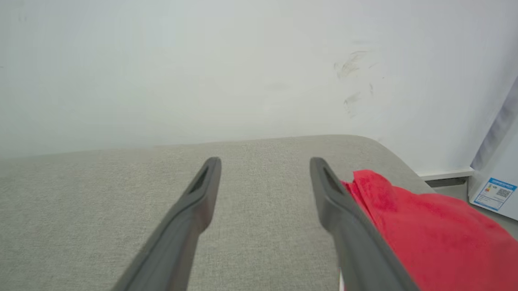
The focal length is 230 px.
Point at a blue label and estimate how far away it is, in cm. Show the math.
Location: (494, 192)
Opposite edges: (484, 207), (504, 182)
Size in the image = √((504 - 484)² + (207 - 182)²) = 32 px
True size ≈ 10.7 cm
Depth = focal length × true size / size in the image = 230 × 10.7 / 32 = 76.9 cm
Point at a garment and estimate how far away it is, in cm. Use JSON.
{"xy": [434, 245], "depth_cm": 21.0}
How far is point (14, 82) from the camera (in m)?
0.513
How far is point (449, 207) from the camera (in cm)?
25.7
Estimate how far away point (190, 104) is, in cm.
58.3
